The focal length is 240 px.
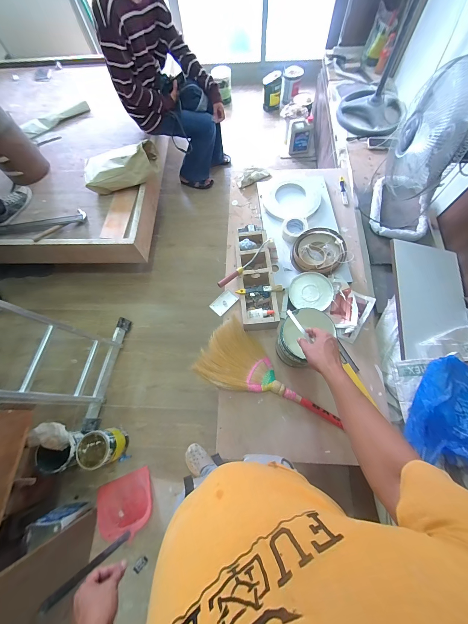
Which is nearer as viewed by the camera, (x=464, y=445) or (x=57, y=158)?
(x=464, y=445)

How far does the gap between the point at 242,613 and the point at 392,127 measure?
196.2 centimetres

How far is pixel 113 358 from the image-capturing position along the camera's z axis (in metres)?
1.493

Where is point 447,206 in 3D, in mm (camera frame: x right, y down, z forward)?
(1022, -504, 1156)

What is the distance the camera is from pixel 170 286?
68.98 inches

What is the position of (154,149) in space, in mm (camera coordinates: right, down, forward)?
(-490, -1005, 1498)

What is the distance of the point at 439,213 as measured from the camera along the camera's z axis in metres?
1.201

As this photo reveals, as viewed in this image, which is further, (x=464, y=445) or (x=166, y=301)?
(x=166, y=301)

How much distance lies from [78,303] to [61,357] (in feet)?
1.222

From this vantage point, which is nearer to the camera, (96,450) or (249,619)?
(249,619)

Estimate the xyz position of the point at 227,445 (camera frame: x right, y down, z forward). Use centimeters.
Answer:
(-2.5, 47.5, 86.0)

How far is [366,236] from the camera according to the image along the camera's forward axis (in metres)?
1.212

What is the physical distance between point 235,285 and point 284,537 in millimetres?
881

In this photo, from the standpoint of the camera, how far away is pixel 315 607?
7.55 inches

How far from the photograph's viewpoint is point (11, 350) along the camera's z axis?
1568 millimetres

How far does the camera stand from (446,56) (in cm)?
115.9

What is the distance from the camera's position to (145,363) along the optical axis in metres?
1.535

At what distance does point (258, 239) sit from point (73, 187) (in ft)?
4.502

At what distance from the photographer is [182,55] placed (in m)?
1.443

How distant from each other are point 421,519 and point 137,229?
60.45 inches

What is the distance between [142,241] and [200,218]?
58.0 centimetres

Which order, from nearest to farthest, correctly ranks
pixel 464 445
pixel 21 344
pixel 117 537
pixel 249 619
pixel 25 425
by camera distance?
pixel 249 619 < pixel 464 445 < pixel 25 425 < pixel 117 537 < pixel 21 344

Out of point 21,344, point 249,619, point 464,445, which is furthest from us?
point 21,344
